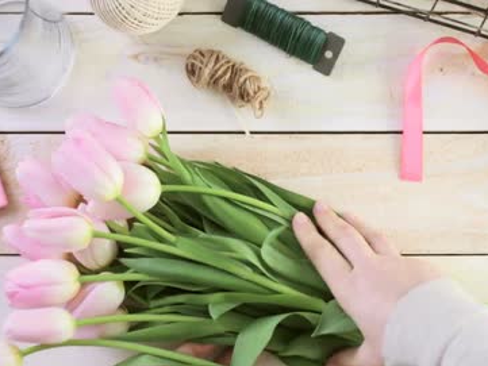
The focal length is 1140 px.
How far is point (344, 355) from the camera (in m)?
0.934
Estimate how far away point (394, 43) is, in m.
1.010
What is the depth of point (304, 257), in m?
0.935
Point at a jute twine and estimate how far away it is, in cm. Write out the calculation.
Pixel: (227, 79)
Opposite edges: (188, 57), (266, 100)
Apparent size = sqrt((266 - 188)^2 + (100 - 57)^2) = 89 px
Physical size: about 7.8 cm
Depth = focal length * physical size / apparent size = 1140 * 7.8 / 89 = 99.9 cm
